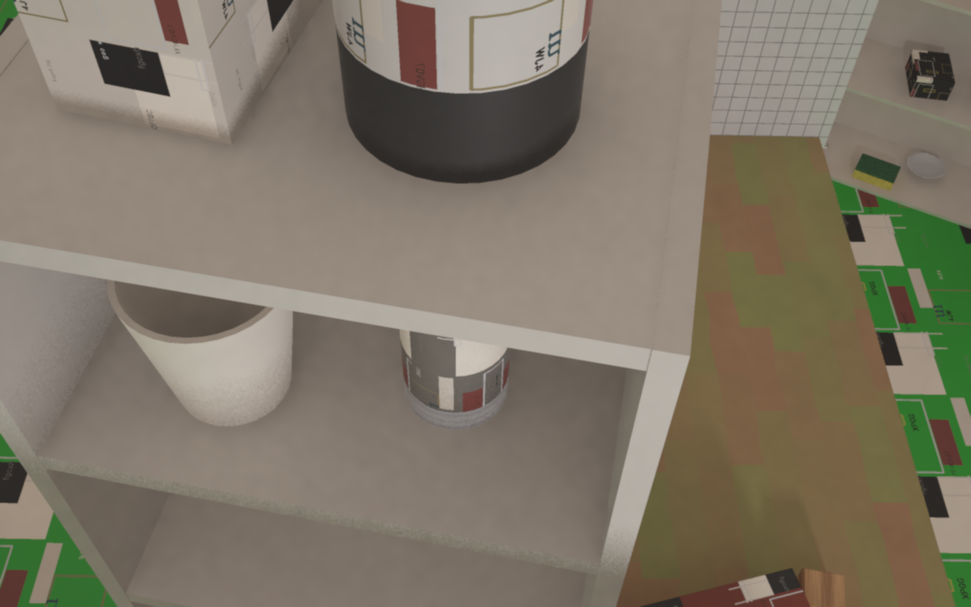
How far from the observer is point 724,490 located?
98.3 cm

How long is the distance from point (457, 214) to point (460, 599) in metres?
0.307

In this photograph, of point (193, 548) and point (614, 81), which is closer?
point (614, 81)

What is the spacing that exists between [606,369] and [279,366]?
0.510ft

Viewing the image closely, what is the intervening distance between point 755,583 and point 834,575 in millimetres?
86

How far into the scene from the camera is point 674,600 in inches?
33.32

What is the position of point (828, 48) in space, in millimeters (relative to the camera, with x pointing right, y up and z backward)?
(403, 300, -1195)

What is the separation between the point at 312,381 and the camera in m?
0.486

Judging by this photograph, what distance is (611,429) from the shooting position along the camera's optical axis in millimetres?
472

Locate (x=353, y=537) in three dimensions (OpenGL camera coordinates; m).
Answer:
(-0.078, -0.138, -0.601)

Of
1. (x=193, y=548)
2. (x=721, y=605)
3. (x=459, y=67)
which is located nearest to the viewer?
(x=459, y=67)

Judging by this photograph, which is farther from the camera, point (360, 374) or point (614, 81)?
point (360, 374)

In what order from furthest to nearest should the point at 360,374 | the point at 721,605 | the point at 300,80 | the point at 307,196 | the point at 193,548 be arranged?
the point at 721,605, the point at 193,548, the point at 360,374, the point at 300,80, the point at 307,196

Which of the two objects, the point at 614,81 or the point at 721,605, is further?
the point at 721,605

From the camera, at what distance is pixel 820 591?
34.74 inches

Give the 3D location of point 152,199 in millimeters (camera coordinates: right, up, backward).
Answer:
(-114, 36, -347)

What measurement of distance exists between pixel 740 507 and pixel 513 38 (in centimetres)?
75.4

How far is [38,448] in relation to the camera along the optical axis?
1.501 ft

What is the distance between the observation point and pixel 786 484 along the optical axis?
3.242 feet

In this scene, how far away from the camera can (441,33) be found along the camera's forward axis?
30.6cm

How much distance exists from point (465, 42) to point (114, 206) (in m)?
0.133

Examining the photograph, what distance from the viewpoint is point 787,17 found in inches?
45.78

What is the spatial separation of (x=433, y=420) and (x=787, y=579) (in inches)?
20.22
